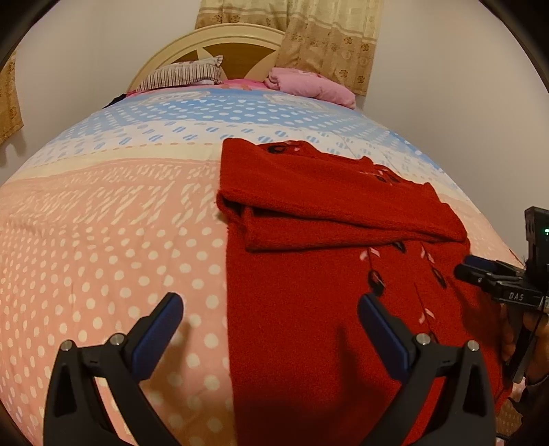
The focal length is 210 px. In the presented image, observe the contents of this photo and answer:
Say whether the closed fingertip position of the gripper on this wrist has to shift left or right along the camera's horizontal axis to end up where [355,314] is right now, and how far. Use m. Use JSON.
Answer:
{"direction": "right", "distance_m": 0.066}

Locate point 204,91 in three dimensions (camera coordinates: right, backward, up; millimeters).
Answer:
(-333, -876, 743)

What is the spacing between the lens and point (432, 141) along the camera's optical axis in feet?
3.794

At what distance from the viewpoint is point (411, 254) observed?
0.630ft

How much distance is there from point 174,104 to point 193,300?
785 mm

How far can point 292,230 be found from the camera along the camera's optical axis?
0.627 ft

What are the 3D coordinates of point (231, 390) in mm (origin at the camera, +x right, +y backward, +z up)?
(-23, -102, -97)

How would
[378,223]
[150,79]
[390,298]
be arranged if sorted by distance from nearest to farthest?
1. [390,298]
2. [378,223]
3. [150,79]

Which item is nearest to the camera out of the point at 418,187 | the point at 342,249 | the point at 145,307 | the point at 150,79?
the point at 145,307

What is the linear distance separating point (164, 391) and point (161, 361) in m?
0.021

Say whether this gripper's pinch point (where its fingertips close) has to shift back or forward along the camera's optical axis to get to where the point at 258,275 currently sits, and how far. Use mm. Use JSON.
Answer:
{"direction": "forward", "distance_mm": 29}

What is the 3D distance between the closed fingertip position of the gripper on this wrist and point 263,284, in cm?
2.4

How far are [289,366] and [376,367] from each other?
65mm

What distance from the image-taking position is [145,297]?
13.6 centimetres

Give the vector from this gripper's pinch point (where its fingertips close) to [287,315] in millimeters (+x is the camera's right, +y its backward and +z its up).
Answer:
(14, -8, -22)

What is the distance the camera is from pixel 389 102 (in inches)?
59.42

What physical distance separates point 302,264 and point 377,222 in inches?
4.26

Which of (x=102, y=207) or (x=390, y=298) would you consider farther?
(x=102, y=207)

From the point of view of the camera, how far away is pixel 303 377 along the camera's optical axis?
0.355 ft

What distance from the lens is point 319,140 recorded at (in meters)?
0.441

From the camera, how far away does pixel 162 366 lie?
0.104m

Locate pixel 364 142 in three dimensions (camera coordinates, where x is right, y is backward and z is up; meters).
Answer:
(0.265, -0.498, 0.251)

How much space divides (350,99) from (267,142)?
1186mm

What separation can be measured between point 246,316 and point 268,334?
2.0 cm

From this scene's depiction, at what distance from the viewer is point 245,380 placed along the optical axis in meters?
0.105

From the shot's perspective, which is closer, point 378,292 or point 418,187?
point 378,292

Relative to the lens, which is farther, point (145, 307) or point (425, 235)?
point (425, 235)
